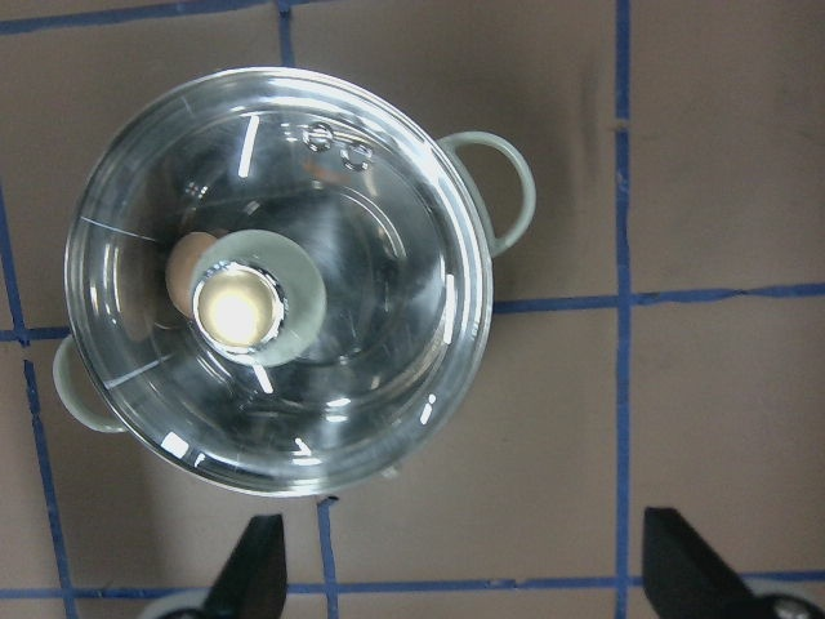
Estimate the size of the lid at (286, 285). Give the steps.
Real size ≈ 24.1 cm
Endpoints: (76, 209), (482, 356)
Apparent size = √((482 - 76)² + (356 - 209)²) = 432 px
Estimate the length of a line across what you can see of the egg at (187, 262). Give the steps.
Real size ≈ 4.9 cm
Endpoints: (173, 303), (198, 232)
Apparent size = √((198 - 173)² + (303 - 232)²) = 75 px
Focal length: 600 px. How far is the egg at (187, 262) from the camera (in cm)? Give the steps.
Depth = focal length × real size / apparent size = 600 × 4.9 / 75 = 39.2 cm
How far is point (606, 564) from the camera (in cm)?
49.3
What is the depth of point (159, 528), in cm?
51.3
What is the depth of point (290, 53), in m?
0.44
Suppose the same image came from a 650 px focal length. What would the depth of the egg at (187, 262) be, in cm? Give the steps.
Depth = focal length × real size / apparent size = 650 × 4.9 / 75 = 42.5 cm
